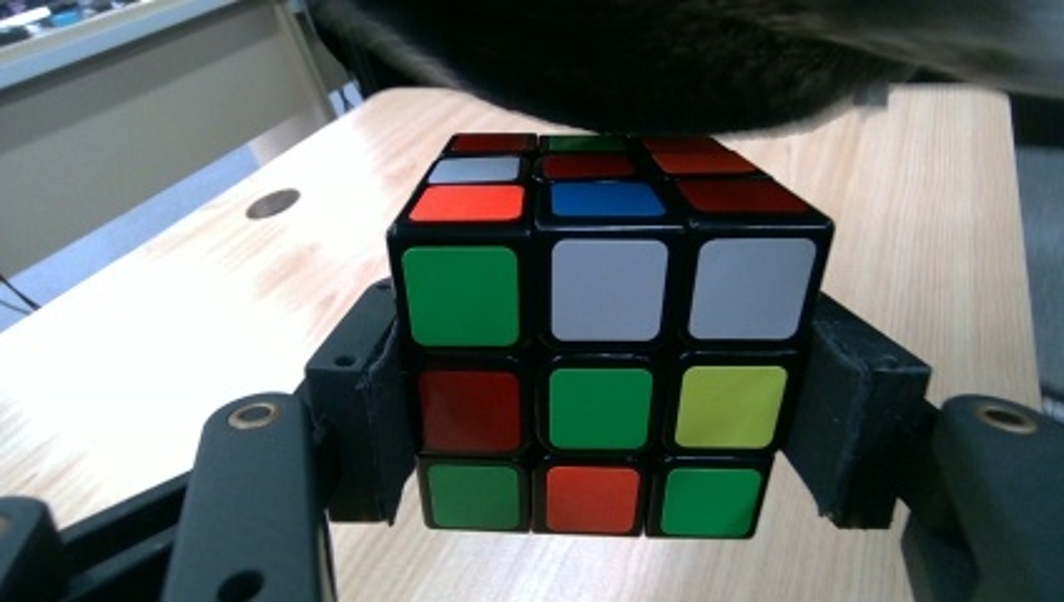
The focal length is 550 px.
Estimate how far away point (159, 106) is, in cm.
135.8
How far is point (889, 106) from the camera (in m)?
0.39
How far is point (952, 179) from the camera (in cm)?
31.4
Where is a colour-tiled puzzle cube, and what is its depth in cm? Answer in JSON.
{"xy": [608, 364], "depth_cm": 8.3}
